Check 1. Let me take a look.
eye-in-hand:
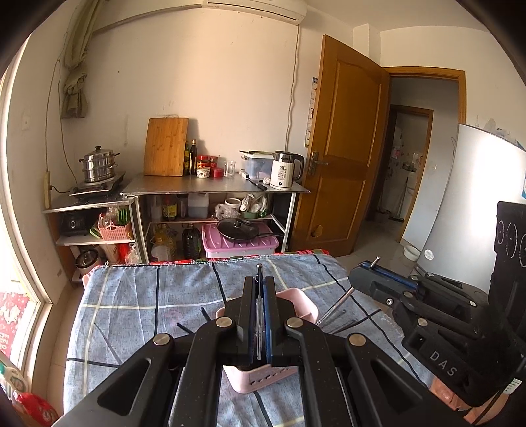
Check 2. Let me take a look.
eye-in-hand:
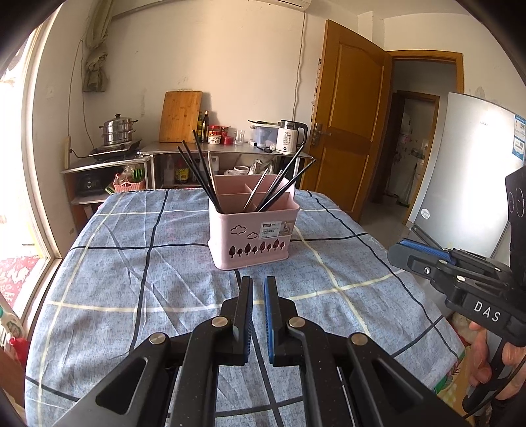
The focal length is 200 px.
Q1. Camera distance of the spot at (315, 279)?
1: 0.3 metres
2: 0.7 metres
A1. 1: 0.3 metres

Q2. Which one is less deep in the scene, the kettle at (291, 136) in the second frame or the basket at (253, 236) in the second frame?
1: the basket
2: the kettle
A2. 1: the basket

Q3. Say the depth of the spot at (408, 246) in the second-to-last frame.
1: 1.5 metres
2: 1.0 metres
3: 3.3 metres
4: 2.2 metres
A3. 4: 2.2 metres

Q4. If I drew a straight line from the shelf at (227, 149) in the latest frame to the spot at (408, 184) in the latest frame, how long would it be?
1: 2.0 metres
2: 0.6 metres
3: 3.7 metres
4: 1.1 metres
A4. 3: 3.7 metres

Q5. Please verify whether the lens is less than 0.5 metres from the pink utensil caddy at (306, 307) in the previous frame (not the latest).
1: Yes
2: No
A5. 1: Yes

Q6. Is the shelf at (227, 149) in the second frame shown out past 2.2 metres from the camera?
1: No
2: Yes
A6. 1: No

